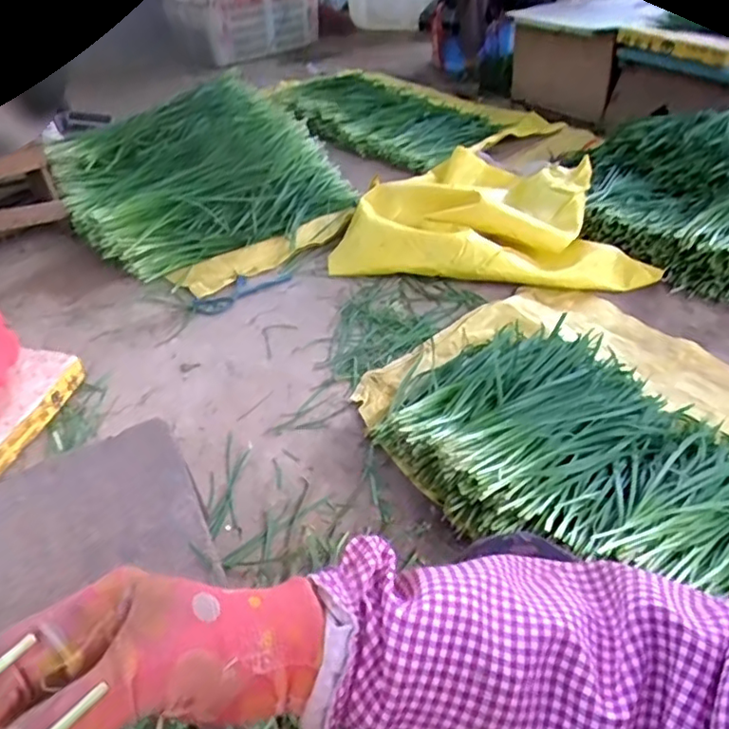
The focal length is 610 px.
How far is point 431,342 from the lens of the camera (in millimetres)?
1095

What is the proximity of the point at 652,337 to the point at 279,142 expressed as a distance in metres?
0.948

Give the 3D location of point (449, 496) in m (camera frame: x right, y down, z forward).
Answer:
(0.117, 0.182, 0.831)

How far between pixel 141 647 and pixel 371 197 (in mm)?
1186

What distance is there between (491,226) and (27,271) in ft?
3.361

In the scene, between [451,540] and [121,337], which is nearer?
[451,540]

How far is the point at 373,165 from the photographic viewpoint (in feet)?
5.500

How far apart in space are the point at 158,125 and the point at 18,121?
32.6 cm

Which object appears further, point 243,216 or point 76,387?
point 243,216

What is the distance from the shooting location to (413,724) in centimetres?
27.8

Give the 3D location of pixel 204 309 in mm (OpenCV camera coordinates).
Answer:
(-325, -111, 1230)

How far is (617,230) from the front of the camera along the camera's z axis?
4.215 feet

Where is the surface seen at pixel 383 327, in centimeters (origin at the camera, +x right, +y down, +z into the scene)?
(3.5, -7.1, 114.3)

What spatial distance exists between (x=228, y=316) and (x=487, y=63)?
1344mm

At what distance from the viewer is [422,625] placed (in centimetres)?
28.0

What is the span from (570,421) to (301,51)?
230.6cm

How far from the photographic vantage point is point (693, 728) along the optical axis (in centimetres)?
27.1

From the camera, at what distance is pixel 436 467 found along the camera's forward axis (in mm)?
833

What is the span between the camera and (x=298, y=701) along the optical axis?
0.908ft

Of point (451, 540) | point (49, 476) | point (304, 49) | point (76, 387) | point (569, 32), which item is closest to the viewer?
point (49, 476)

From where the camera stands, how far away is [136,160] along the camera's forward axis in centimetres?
147.8

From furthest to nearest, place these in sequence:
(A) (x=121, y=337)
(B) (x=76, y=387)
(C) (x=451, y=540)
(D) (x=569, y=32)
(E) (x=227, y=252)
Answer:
(D) (x=569, y=32), (E) (x=227, y=252), (A) (x=121, y=337), (B) (x=76, y=387), (C) (x=451, y=540)

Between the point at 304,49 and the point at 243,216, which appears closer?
the point at 243,216
